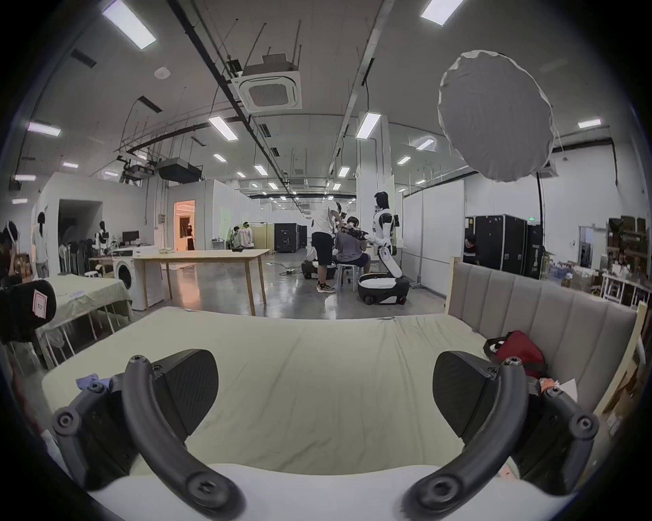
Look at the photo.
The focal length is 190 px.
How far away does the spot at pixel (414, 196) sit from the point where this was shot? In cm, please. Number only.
334
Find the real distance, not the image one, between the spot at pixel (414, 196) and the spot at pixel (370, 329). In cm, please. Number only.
322
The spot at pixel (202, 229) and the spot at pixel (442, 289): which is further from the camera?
spot at pixel (202, 229)
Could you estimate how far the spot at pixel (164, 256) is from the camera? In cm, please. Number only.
174
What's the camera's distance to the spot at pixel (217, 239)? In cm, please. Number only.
634
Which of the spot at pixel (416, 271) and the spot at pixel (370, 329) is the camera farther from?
spot at pixel (416, 271)
